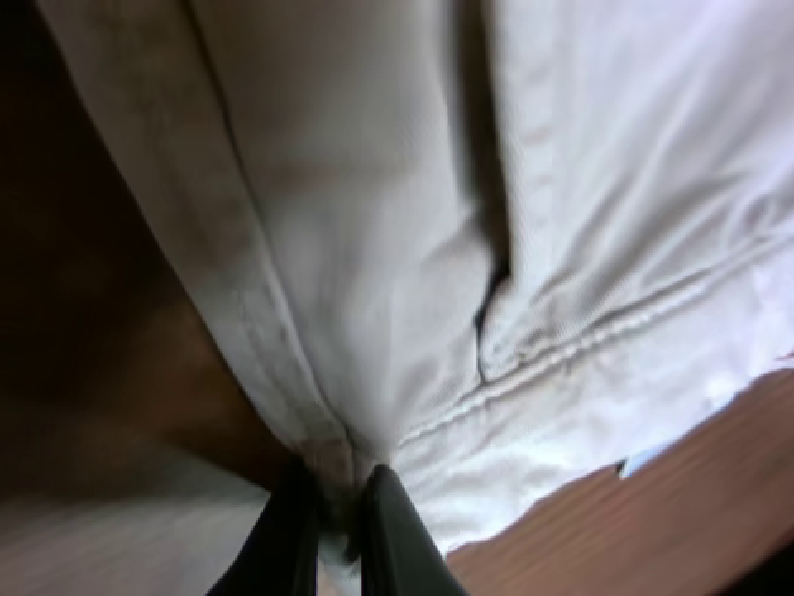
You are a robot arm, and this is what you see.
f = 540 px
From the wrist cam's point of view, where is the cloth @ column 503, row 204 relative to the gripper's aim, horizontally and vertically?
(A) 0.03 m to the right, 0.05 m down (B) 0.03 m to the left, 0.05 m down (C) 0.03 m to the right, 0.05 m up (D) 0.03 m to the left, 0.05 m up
C

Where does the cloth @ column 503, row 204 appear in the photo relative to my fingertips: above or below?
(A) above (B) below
A

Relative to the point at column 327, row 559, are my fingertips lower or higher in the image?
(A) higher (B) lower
A

